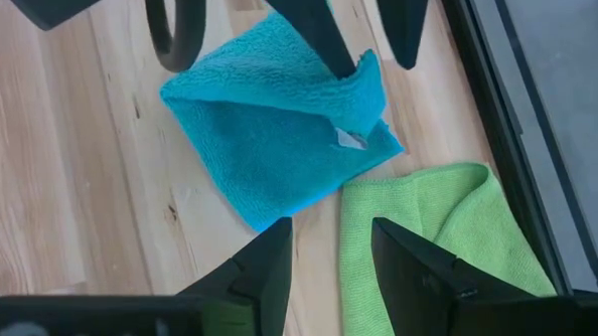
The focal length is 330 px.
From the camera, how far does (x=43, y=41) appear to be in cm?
22.0

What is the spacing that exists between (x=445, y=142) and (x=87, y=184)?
294 millimetres

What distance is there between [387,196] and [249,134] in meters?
0.115

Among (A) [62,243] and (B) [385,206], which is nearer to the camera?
(A) [62,243]

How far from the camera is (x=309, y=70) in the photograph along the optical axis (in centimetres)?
15.8

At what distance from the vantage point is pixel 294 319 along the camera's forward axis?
234mm

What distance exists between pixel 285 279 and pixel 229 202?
0.516ft

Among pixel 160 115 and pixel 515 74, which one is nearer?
pixel 160 115

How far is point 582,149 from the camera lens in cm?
162.0

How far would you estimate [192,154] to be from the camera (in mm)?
236

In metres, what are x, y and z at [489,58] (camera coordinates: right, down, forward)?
(0.188, -0.108, 0.320)

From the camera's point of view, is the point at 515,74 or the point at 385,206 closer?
the point at 385,206

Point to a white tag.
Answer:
(350,140)

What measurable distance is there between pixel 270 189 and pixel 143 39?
0.474 ft

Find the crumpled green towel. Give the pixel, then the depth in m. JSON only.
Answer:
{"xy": [478, 230], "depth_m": 0.289}

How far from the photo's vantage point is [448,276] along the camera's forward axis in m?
0.064

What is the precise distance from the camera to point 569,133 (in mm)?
1615

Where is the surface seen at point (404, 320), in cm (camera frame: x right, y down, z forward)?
(2.6, 3.8, 8.0)

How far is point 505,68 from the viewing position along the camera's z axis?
5.184 ft
